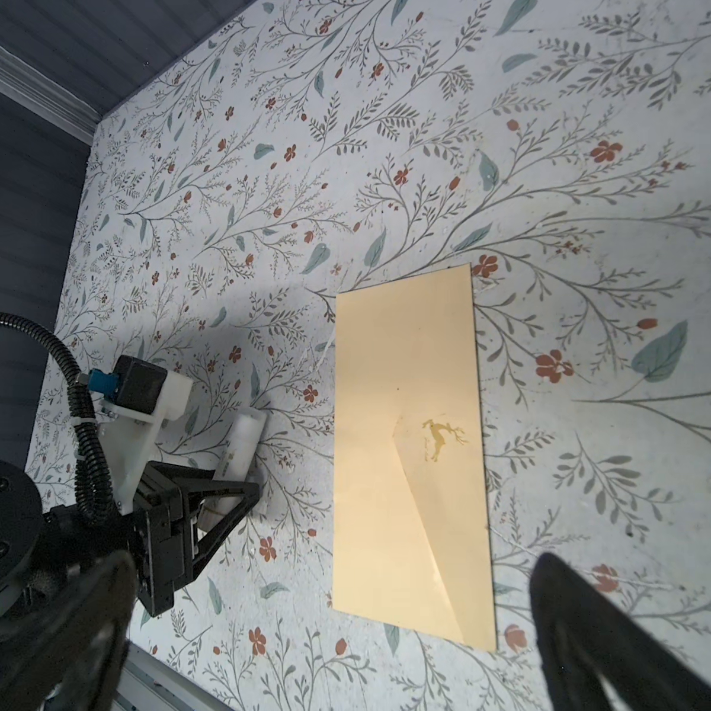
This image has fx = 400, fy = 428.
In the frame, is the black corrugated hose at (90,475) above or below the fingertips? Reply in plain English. The black corrugated hose at (90,475) appears above the fingertips in the frame.
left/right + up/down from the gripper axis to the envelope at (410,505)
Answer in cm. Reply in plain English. To center the envelope at (410,505) on the tool axis, the gripper moves 5.2 cm to the right and 11.4 cm down.
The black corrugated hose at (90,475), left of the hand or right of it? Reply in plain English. Relative to my fingers, the black corrugated hose at (90,475) is on my left.
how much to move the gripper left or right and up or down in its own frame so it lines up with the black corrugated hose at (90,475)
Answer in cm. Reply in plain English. The sideways and vertical offset from the gripper's axis to the black corrugated hose at (90,475) is 13.8 cm to the left and 7.8 cm down.
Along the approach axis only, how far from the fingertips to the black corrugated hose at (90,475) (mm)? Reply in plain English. To be level with the black corrugated hose at (90,475), the gripper must still advance 114 mm.
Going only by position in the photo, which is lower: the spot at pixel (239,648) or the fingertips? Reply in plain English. In the photo, the spot at pixel (239,648) appears lower than the fingertips.
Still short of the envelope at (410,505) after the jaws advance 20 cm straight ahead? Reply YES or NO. NO
